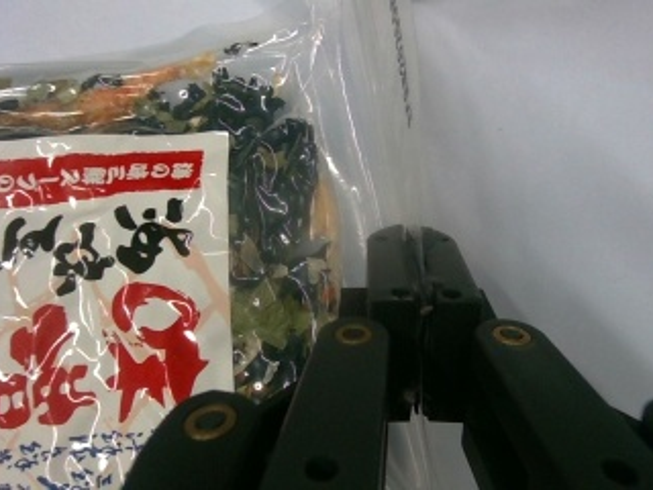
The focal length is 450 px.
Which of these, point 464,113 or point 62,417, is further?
point 464,113

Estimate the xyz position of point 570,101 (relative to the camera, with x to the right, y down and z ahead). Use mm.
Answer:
(77, -46, 134)

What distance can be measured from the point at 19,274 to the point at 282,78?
0.084 metres

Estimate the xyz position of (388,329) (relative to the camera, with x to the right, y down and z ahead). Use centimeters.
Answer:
(1.1, 1.5, 7.9)

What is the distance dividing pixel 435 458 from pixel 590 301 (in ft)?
0.210

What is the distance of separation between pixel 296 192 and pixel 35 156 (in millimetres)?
77

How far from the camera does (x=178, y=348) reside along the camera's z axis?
110 millimetres

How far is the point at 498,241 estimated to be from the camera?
124mm

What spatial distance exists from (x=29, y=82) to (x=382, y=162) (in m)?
0.107

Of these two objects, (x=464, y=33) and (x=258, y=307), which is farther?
(x=464, y=33)

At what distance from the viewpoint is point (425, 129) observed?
0.129 meters

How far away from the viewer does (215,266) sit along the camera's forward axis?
116 mm

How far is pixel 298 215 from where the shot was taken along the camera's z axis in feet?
0.341

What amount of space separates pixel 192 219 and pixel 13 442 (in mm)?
65

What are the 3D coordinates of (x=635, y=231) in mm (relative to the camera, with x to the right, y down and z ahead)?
(90, -4, 121)

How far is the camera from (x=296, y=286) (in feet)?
0.316

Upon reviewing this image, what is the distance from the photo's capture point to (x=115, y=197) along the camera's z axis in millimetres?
122

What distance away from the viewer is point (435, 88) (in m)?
0.137

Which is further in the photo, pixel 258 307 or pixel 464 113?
pixel 464 113

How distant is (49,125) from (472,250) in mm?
126

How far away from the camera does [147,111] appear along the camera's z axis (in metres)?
0.133
